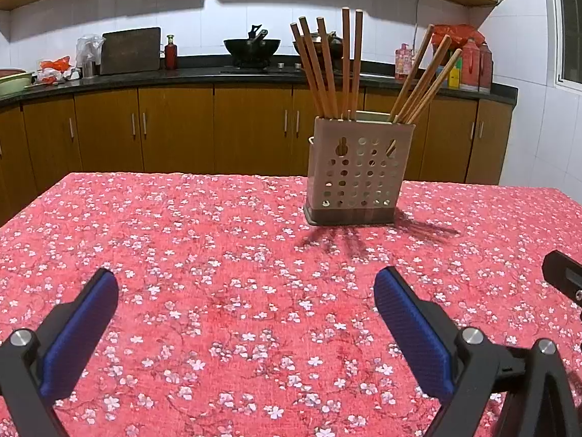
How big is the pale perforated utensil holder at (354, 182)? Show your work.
Actual span ≈ 15.6 cm
Edge pixels: (354, 225), (364, 111)
Span in the image = √((364 − 354)² + (225 − 111)²) = 114 px
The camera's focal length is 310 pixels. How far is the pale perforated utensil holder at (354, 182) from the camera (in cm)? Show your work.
Distance = focal length × actual span ÷ span in the image = 310 × 15.6 ÷ 114 = 42.4 cm
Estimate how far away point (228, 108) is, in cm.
148.5
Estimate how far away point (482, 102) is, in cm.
145.9
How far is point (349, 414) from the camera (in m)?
0.16
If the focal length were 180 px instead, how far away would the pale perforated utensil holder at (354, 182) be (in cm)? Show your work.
Distance = focal length × actual span ÷ span in the image = 180 × 15.6 ÷ 114 = 24.6 cm
